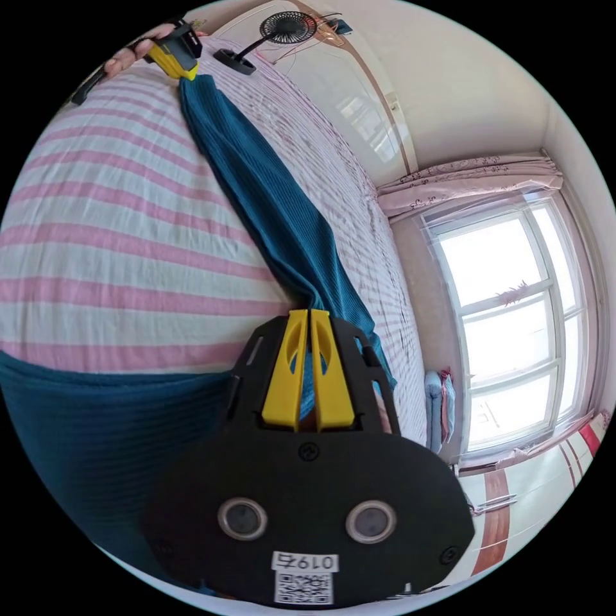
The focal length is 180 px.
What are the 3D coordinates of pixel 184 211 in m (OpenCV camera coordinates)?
(-0.095, -0.075, 0.103)

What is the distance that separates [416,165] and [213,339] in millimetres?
1898

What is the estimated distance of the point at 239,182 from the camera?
0.147 m

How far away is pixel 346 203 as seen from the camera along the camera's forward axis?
454 mm

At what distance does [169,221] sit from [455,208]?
6.473 feet

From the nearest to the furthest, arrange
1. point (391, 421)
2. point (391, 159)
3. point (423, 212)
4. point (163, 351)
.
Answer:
1. point (391, 421)
2. point (163, 351)
3. point (391, 159)
4. point (423, 212)

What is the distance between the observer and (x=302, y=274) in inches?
7.47

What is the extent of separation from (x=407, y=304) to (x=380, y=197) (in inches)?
38.31

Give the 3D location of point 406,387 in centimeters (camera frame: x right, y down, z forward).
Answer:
(33.0, 25.9, 53.6)

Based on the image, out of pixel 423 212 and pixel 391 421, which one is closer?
pixel 391 421

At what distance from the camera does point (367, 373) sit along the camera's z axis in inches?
2.94

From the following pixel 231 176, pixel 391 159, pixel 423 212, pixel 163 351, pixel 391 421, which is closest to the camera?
pixel 391 421

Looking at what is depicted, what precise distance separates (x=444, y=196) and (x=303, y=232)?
167.2cm

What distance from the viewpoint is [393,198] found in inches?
49.75

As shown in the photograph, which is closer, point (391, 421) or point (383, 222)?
point (391, 421)

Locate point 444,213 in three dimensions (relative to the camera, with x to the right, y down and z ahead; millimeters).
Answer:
(1221, -895, 1223)

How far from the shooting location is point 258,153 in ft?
0.572

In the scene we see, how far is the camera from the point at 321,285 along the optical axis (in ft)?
0.653

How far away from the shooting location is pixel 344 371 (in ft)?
0.249

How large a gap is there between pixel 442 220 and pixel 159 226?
6.371 feet

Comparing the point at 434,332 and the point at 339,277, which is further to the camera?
the point at 434,332

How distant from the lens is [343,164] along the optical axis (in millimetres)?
659

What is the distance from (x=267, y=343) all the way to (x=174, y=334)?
0.191 feet
